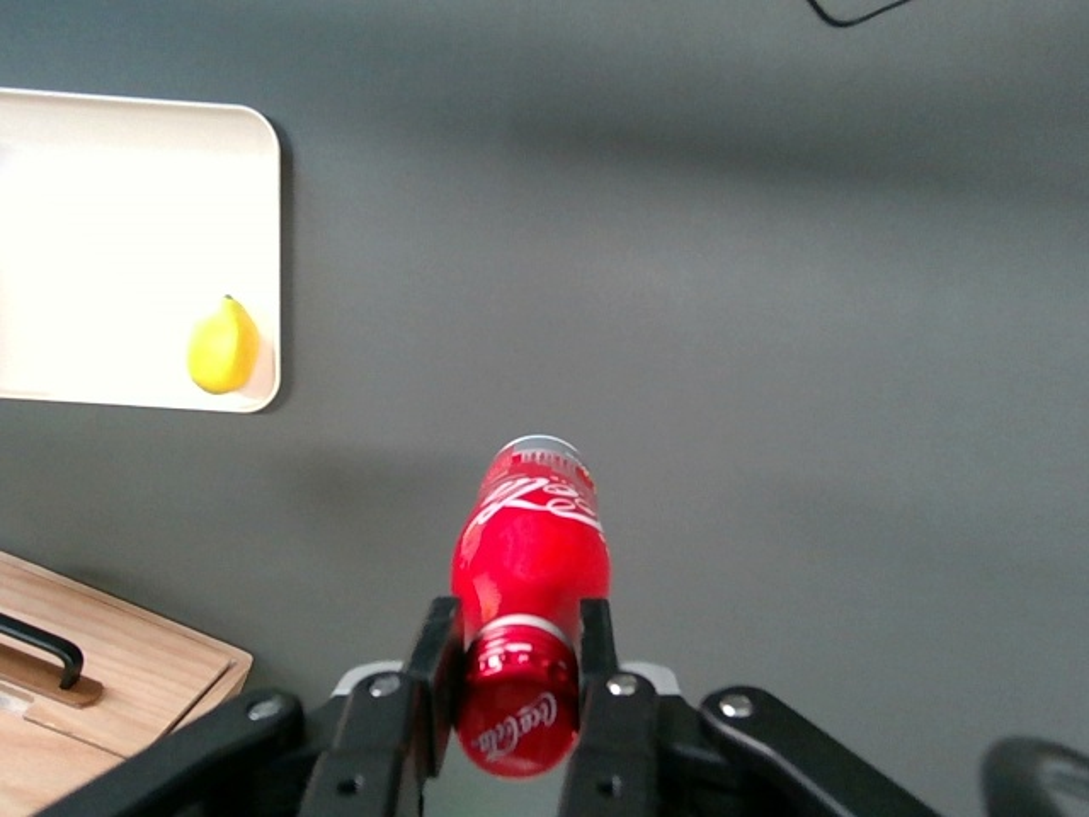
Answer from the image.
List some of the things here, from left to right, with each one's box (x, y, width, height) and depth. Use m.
1. white tray: [0, 89, 281, 323], 0.582 m
2. wooden box: [0, 553, 252, 264], 0.559 m
3. yellow pear: [187, 294, 73, 101], 0.561 m

